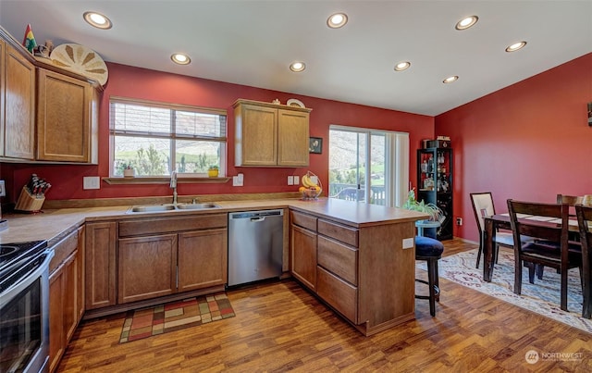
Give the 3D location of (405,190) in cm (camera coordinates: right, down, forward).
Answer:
(202, 7, 487)

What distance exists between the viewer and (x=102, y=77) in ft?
8.71

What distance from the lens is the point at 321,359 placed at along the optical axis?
176 cm

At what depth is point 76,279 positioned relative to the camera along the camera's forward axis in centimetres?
191

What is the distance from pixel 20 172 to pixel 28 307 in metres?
1.87

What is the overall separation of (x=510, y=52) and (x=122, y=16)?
13.8 ft

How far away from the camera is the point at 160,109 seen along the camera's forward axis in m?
3.02

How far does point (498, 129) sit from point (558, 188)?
47.6 inches

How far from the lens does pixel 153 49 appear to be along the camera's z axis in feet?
8.55

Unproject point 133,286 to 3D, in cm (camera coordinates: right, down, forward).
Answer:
(-142, 87, 231)

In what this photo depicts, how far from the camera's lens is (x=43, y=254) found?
1341 mm

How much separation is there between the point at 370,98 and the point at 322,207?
2.31 metres

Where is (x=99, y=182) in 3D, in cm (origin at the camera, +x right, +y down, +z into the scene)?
(-204, -4, 273)

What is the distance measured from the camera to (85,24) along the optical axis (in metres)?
2.21

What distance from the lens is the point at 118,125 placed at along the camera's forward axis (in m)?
2.82

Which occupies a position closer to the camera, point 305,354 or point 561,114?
point 305,354

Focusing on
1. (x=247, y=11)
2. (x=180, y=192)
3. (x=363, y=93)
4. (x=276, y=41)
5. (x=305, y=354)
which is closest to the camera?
(x=305, y=354)

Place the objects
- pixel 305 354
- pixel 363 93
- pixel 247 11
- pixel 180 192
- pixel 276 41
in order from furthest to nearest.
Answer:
pixel 363 93 > pixel 180 192 > pixel 276 41 > pixel 247 11 > pixel 305 354

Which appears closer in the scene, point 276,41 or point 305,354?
point 305,354

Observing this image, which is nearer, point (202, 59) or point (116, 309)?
point (116, 309)

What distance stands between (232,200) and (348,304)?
1.91 m

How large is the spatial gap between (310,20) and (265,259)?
238 centimetres

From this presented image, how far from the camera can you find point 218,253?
2.64 meters
